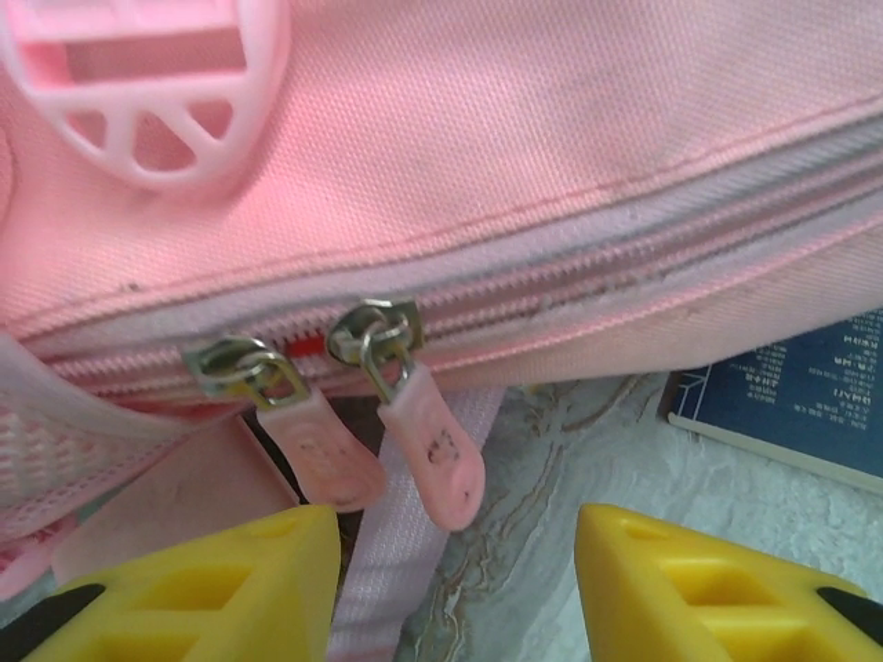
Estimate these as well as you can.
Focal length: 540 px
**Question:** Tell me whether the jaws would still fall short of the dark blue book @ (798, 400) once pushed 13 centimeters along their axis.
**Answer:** no

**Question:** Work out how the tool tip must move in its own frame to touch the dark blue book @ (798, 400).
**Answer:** 12.5 centimeters right; 3.5 centimeters down; 9.8 centimeters forward

